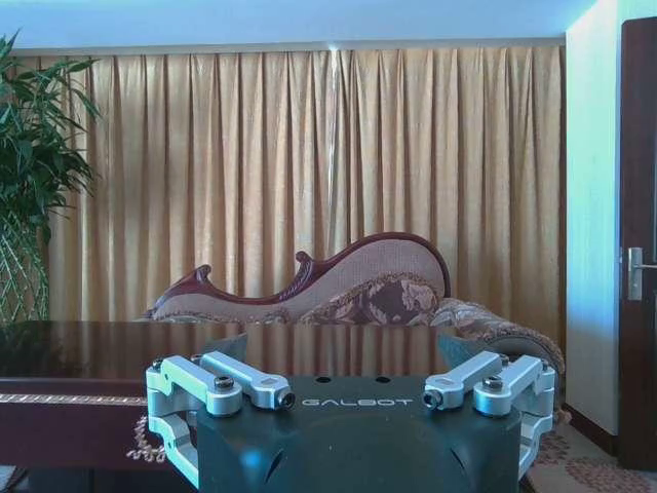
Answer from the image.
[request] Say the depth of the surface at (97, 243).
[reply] Maybe 283.8 centimetres.
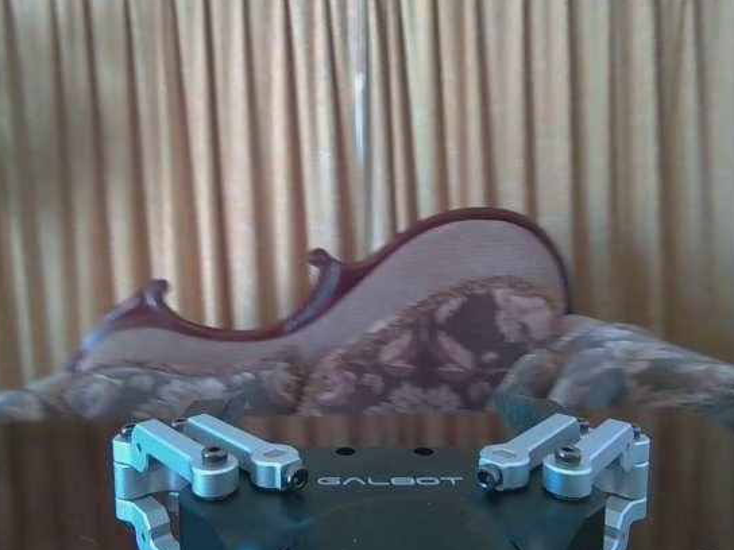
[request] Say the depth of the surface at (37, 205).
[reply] Maybe 228.2 centimetres.
